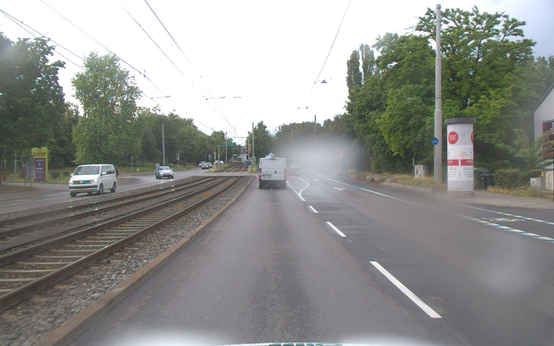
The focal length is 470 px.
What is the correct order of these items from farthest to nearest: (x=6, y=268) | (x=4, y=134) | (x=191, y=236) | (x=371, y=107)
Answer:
1. (x=371, y=107)
2. (x=4, y=134)
3. (x=191, y=236)
4. (x=6, y=268)

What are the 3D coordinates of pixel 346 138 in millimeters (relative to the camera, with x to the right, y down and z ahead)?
(8991, -4166, 64427)

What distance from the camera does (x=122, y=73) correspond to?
66530 mm

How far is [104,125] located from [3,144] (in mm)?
29288

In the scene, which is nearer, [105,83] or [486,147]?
[486,147]

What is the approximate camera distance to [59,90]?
35577mm

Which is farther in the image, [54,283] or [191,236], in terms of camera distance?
[191,236]

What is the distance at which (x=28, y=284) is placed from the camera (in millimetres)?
6977

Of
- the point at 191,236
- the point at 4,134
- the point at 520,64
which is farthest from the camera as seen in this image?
the point at 520,64

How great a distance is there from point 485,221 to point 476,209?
4.63 meters

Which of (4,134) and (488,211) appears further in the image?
(4,134)

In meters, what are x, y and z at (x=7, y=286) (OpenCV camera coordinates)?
(-4.11, 1.66, 6.98)

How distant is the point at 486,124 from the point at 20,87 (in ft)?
114

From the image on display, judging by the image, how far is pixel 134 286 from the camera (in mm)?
6043

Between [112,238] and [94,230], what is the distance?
649 millimetres

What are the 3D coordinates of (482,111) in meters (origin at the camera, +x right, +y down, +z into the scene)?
(15.44, -4.28, 35.72)

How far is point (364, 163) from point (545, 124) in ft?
106

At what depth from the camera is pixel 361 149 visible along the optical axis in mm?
62837

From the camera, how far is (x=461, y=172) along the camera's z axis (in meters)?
25.7

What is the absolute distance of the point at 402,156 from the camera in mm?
49735

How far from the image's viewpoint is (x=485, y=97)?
38076mm

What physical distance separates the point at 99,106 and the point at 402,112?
4082 cm

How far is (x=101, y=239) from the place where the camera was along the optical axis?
1167 centimetres
